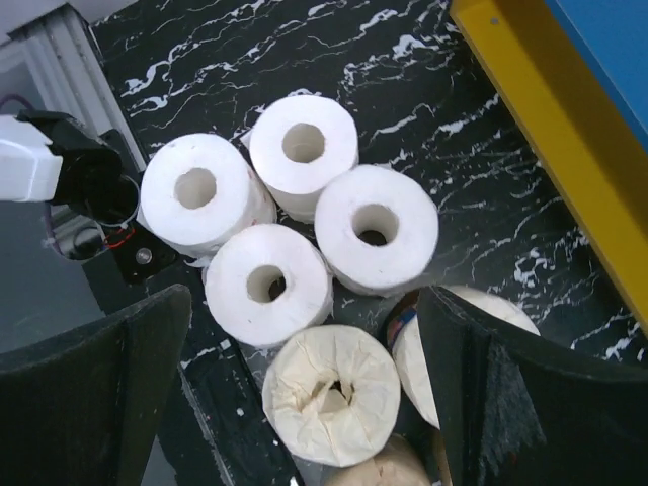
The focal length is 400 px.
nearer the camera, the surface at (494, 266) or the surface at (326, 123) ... the surface at (326, 123)
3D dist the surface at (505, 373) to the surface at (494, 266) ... 39.5 cm
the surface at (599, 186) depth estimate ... 44.0 cm
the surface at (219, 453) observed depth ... 42.9 cm
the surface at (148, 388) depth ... 11.0 cm
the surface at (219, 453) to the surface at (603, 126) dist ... 56.5 cm
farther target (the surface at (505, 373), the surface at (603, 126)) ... the surface at (603, 126)
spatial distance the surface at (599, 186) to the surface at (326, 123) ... 31.5 cm
